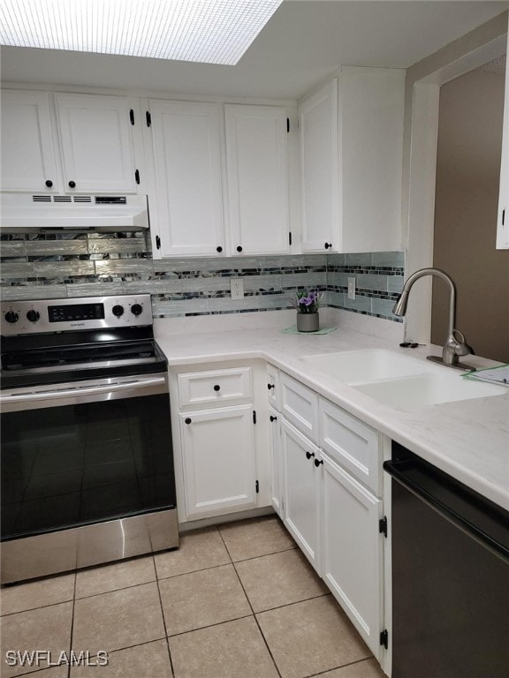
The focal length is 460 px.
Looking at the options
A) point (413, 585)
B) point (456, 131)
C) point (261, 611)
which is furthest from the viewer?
point (456, 131)

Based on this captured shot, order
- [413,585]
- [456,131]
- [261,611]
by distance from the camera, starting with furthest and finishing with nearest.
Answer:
[456,131] → [261,611] → [413,585]

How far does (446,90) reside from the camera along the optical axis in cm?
207

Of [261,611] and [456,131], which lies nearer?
[261,611]

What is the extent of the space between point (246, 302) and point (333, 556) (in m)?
1.52

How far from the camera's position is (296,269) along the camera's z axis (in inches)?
112

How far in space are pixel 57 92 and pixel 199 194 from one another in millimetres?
773

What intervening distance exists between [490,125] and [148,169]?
161cm

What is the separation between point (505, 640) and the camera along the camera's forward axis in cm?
92

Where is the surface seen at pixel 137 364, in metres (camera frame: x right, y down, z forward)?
(-0.50, 0.11, 1.99)

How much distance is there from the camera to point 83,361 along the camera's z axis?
2.17 meters

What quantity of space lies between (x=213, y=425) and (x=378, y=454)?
105 centimetres

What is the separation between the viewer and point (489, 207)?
2119 mm

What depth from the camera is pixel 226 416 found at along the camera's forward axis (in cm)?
221

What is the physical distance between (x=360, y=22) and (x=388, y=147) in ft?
2.03

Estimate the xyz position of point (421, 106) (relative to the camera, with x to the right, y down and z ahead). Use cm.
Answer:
(75, -105, 208)

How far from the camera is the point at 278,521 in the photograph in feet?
7.83

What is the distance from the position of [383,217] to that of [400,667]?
5.75ft

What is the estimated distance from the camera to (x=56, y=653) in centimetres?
163

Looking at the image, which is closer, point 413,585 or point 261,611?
point 413,585

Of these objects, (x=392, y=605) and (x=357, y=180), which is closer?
(x=392, y=605)

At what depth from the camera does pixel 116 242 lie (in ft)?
8.21

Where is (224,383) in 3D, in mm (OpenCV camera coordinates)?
(-145, 212, 2195)
